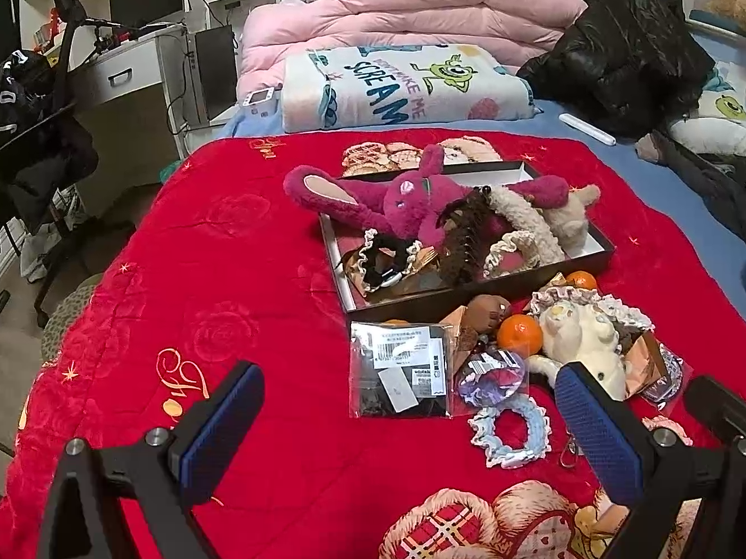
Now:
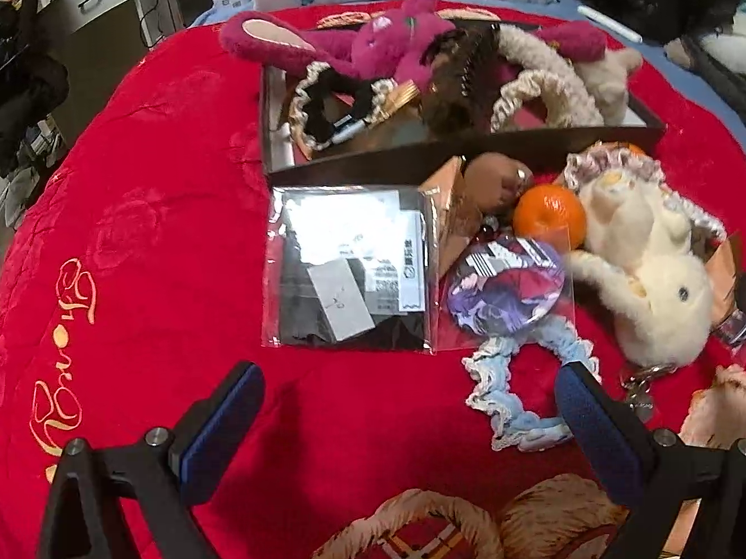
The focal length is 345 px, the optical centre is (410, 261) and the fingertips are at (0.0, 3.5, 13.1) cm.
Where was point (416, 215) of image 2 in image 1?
[439, 341]
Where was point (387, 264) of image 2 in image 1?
[424, 369]
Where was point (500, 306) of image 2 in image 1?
[488, 390]
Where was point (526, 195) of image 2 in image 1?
[505, 322]
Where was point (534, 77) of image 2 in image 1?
[512, 238]
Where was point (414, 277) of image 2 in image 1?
[439, 376]
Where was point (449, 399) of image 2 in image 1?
[460, 441]
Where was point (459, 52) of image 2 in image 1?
[463, 219]
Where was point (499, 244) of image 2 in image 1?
[487, 354]
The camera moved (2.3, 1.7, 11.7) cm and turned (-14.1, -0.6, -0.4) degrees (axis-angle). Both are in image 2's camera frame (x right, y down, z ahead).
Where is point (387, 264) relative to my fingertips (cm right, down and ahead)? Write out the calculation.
In image 1: (424, 369)
Lens distortion: small
Without the rotation = (424, 369) rotated by (14.1, 0.6, 0.4) degrees = (427, 281)
Parallax in x = 427 - 387 = 40 px
Pixels from centre = 427 - 410 = 17 px
Depth = (focal length * move right - pixels from centre * move ahead) / parallax = (345 * 2.3 - 17 * 11.7) / 40 = (793.5 - 198.9) / 40 = 594.6 / 40 = 14.9 cm
Right of the camera = (x - centre x) * depth / focal length = (387 - 410) * 14.9 / 345 = -1.0 cm
Down from the camera = (y - centre y) * depth / focal length = (264 - 261) * 14.9 / 345 = 0.1 cm
From the fingertips = (right, down, depth) - fingertips = (-1.0, 0.1, 14.9) - (0.0, 3.5, 13.1) = (-1.0, -3.4, 1.8) cm
Between the fingers? no
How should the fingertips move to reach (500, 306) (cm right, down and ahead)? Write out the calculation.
In image 1: (488, 390)
Lens distortion: too large to triangulate
Depth ≈ 14.1 cm
Right of the camera = (x - centre x) * depth / focal length = (500 - 410) * 14.1 / 345 = 3.7 cm
Down from the camera = (y - centre y) * depth / focal length = (306 - 261) * 14.1 / 345 = 1.8 cm
From the fingertips = (right, down, depth) - fingertips = (3.7, 1.8, 14.1) - (0.0, 3.5, 13.1) = (3.7, -1.7, 1.0) cm
Between the fingers? maybe
